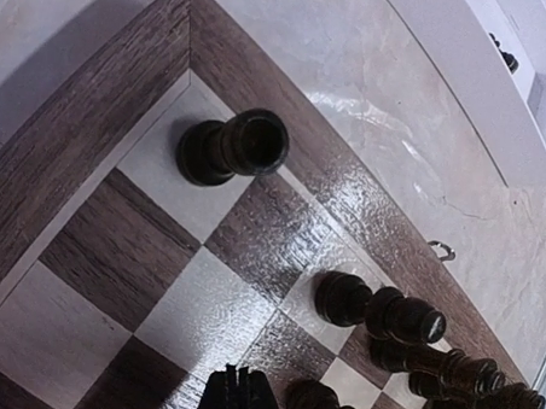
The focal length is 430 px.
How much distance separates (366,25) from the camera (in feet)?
0.573

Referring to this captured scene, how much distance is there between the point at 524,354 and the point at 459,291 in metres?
0.150

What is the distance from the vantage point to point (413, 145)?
18.9cm

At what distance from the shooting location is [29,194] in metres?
0.088

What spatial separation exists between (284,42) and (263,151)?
8.5 centimetres

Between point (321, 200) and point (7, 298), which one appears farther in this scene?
point (321, 200)

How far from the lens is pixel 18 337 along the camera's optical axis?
0.283 feet

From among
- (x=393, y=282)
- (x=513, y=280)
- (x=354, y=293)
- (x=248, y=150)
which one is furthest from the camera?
(x=513, y=280)

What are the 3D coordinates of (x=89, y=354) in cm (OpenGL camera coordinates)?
(-4.5, -3.8, -9.5)

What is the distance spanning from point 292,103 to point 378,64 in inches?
2.89

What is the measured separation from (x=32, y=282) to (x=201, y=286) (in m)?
0.044

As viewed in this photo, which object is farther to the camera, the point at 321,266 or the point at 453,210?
the point at 453,210

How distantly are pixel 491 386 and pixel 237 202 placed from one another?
0.300ft

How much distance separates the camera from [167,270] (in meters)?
0.106

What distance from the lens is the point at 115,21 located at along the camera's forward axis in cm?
12.1

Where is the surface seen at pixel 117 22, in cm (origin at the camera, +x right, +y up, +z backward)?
(-4.9, 5.8, -12.2)

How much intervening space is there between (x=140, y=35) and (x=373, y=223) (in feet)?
0.309

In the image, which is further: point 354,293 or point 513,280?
point 513,280

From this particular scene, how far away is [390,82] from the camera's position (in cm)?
18.1

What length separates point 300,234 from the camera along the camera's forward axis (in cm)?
12.7

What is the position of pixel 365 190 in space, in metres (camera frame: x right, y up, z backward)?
(0.031, 0.005, -0.140)

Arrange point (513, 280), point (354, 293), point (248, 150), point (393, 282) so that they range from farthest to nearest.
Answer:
point (513, 280), point (393, 282), point (354, 293), point (248, 150)

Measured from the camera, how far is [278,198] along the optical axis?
123mm
